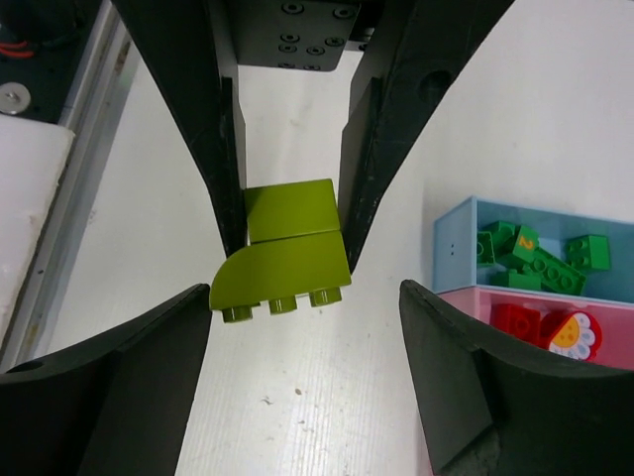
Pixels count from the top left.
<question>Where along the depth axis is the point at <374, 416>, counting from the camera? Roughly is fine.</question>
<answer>~34 cm</answer>
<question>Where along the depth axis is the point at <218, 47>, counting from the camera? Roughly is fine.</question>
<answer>~9 cm</answer>
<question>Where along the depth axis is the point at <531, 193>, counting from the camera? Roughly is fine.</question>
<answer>~41 cm</answer>
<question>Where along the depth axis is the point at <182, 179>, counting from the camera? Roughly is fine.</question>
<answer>~36 cm</answer>
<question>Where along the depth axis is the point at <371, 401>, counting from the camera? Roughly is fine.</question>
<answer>~34 cm</answer>
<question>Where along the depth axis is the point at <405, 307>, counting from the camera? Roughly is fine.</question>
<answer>~14 cm</answer>
